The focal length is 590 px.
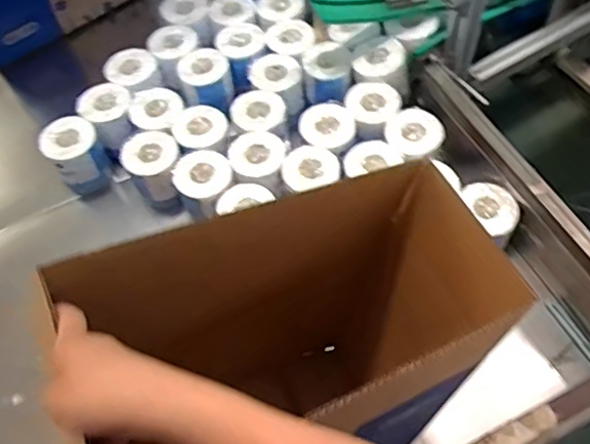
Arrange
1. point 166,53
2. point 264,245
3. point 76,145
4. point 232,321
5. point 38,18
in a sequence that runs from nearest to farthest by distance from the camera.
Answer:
1. point 264,245
2. point 232,321
3. point 76,145
4. point 166,53
5. point 38,18

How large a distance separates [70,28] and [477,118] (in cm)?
96.0

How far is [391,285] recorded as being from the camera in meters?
0.739

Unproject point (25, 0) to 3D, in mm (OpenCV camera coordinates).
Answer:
(-573, -469, 1281)

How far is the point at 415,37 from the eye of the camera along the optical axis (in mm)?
1128

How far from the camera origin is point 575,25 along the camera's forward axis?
1.313 meters

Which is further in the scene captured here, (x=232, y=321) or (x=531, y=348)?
(x=531, y=348)

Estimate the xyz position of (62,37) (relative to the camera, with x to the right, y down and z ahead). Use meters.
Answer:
(-0.542, -0.431, 1.407)

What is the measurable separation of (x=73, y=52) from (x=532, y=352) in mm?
1213

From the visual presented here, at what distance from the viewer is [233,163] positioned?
3.416ft

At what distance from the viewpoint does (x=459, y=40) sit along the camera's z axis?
1.096m

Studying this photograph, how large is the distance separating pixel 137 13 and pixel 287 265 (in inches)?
41.87

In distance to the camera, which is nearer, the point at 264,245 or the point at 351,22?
the point at 264,245

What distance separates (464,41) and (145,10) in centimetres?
79.2

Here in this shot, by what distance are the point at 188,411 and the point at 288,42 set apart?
0.971m

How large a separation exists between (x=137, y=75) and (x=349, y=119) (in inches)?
17.40

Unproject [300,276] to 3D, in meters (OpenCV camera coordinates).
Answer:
(0.007, 0.064, 0.690)

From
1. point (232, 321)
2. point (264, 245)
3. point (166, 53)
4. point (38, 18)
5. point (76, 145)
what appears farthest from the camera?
point (38, 18)

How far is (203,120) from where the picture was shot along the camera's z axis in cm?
108.6

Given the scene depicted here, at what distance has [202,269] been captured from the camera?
580mm

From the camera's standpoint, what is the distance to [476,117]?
40.75 inches

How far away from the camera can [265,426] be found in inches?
13.20

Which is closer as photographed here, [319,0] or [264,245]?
[264,245]
